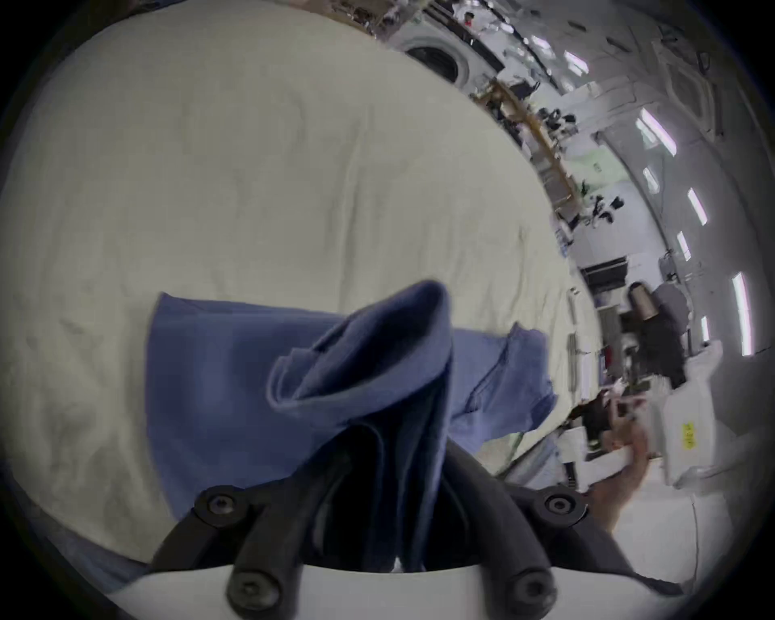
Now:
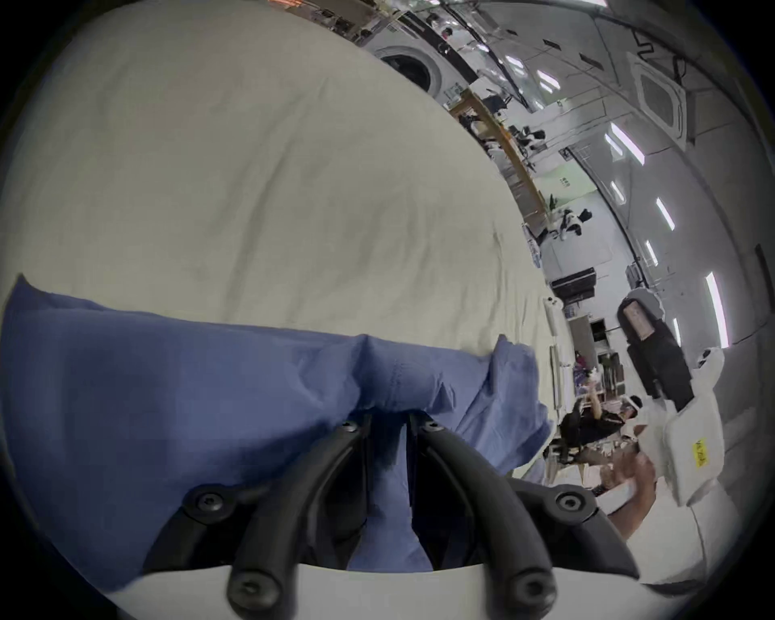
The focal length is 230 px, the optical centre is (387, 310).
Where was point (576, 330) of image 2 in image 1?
[605, 320]
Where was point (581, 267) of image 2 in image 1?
[613, 255]
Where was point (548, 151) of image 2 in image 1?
[579, 135]
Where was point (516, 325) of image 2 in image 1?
[535, 313]
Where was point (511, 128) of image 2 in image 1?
[541, 112]
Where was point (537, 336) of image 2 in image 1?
[555, 324]
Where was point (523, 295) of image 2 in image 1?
[545, 286]
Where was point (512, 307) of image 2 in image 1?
[532, 297]
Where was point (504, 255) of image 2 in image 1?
[528, 250]
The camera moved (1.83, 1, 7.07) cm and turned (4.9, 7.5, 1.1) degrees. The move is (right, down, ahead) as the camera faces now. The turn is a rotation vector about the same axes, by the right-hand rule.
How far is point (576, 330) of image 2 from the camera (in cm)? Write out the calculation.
Same point in image 1: (605, 320)
Lens distortion: too large to triangulate
Depth ≈ 266.7 cm
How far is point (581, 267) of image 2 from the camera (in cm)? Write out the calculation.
Same point in image 1: (613, 255)
Lens distortion: too large to triangulate
Depth ≈ 350.3 cm
